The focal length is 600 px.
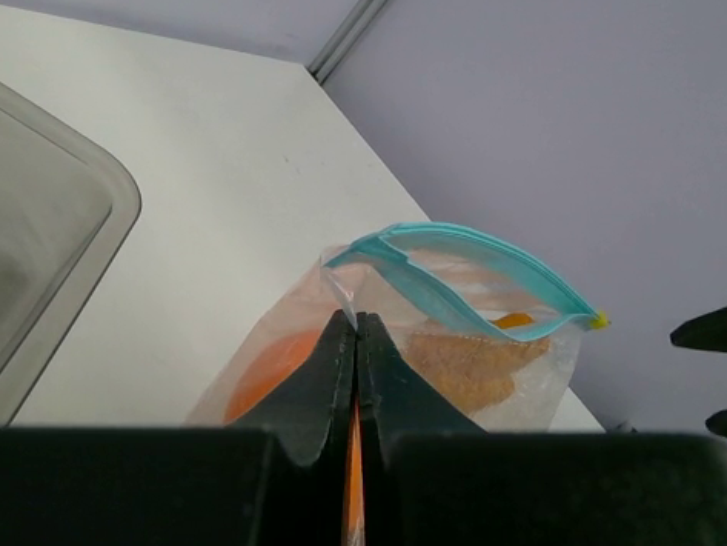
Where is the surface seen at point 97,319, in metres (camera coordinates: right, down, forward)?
(-0.179, 0.031, 0.405)

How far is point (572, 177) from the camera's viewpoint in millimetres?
836

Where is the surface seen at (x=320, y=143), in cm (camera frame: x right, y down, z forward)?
(-5.8, -17.4, 80.3)

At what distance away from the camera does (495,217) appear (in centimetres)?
90.1

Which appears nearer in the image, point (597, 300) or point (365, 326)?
point (365, 326)

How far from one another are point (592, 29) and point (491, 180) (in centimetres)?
24.6

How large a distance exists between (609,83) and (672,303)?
0.31 metres

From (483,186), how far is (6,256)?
0.67 meters

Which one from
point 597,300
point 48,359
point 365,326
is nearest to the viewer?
point 365,326

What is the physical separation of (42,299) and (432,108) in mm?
677

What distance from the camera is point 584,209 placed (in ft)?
2.74

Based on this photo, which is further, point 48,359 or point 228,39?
point 228,39

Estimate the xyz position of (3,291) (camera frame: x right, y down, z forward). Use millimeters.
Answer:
(-223, 11, 372)

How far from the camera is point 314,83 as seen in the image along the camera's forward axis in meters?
0.93

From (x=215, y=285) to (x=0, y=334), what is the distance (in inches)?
6.84

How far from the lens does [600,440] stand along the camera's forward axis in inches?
1.34

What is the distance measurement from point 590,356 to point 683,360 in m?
0.12

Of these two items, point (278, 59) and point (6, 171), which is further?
point (278, 59)

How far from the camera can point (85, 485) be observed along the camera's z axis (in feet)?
0.11

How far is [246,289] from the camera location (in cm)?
51.9

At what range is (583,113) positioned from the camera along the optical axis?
0.81 meters

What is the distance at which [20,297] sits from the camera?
377 mm

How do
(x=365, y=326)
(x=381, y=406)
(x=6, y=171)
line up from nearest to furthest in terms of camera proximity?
(x=381, y=406), (x=365, y=326), (x=6, y=171)
